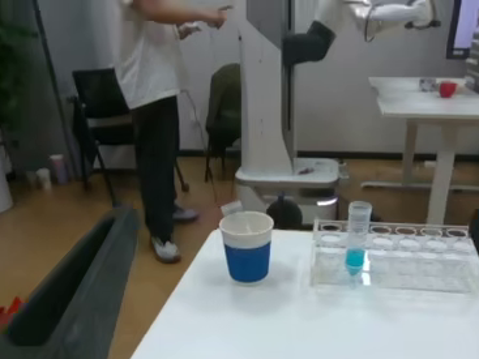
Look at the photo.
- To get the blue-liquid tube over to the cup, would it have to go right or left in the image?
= left
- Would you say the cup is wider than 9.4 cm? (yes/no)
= no
